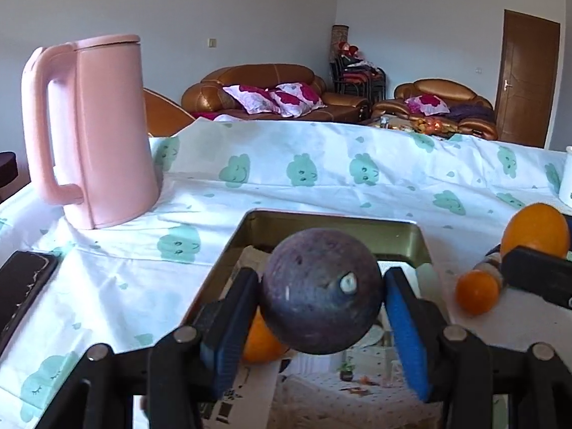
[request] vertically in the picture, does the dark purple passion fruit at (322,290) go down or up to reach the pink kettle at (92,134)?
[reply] Up
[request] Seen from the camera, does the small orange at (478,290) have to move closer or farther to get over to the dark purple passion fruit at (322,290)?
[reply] Closer
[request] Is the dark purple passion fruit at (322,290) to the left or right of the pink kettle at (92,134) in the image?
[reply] Right
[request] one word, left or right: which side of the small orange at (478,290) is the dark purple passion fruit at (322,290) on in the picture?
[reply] Left
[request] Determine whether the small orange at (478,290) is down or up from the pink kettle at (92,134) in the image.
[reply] Down
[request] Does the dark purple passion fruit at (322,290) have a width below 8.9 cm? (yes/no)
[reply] Yes
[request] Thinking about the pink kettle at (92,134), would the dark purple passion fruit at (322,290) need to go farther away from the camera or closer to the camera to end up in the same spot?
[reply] Farther
